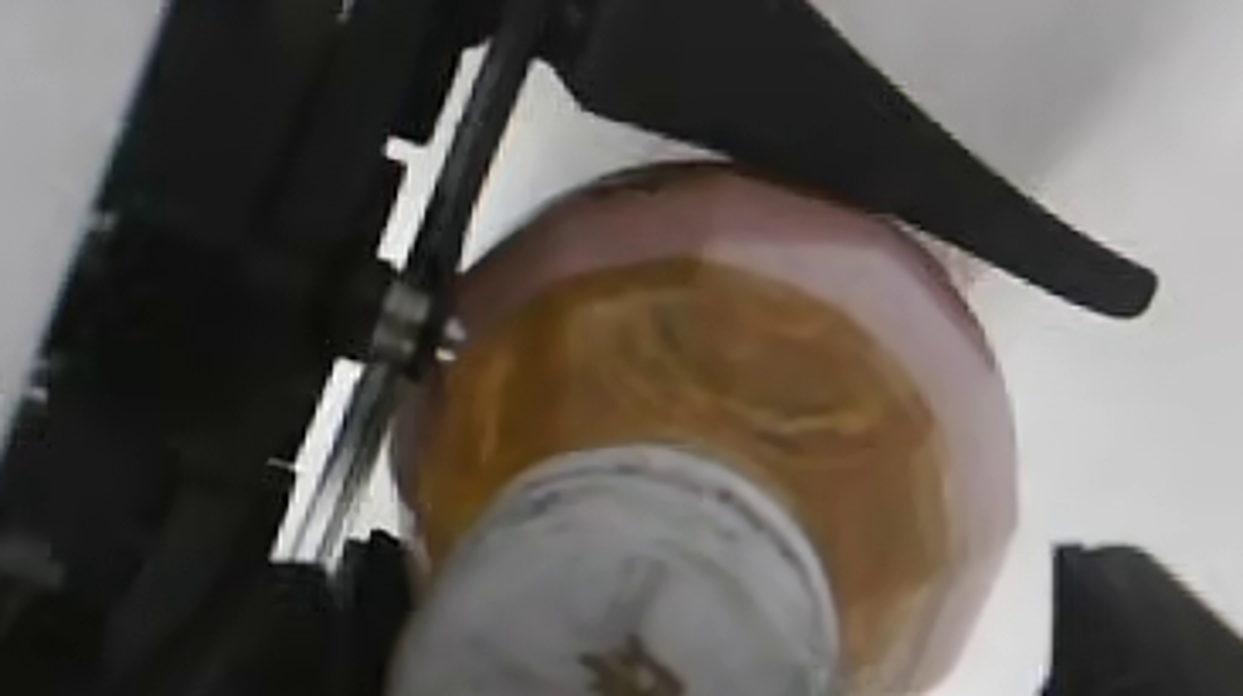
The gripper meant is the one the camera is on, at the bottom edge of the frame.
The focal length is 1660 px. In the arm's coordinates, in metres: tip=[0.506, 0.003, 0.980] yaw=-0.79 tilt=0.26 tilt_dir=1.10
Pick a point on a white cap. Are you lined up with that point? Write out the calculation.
White cap: at (616, 663)
Going straight down, the gripper lands at: (695, 681)
Gap right in the image ≈ -0.005 m
Gap up in the image ≈ 0.004 m
Image right, in the arm's axes = (cos(yaw), sin(yaw)) = (cos(-0.79), sin(-0.79)) = (0.704, -0.710)
Image up, in the arm's axes = (-sin(yaw), cos(yaw)) = (0.710, 0.704)
Move = gap right · image right + gap up · image up = -0.005 · (0.704, -0.710) + 0.004 · (0.710, 0.704) = (-0.001, 0.006) m
Goal = tip + move = (0.506, 0.003) + (-0.001, 0.006) = (0.505, 0.009) m
Length of the move = √((-0.001)² + 0.006²) = 0.006 m
Lined up (within 0.02 m)? 0.006 < 0.02, so yes
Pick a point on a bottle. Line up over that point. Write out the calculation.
Bottle: at (708, 460)
Going straight down, the gripper lands at: (695, 681)
Gap right in the image ≈ 0.001 m
Gap up in the image ≈ 0.013 m
Image right, in the arm's axes = (cos(yaw), sin(yaw)) = (cos(-0.79), sin(-0.79)) = (0.704, -0.710)
Image up, in the arm's axes = (-sin(yaw), cos(yaw)) = (0.710, 0.704)
Move = gap right · image right + gap up · image up = 0.001 · (0.704, -0.710) + 0.013 · (0.710, 0.704) = (0.010, 0.008) m
Goal = tip + move = (0.506, 0.003) + (0.010, 0.008) = (0.516, 0.011) m
Length of the move = √(0.010² + 0.008²) = 0.013 m
Already lined up (within 0.02 m)? 0.013 < 0.02, so yes
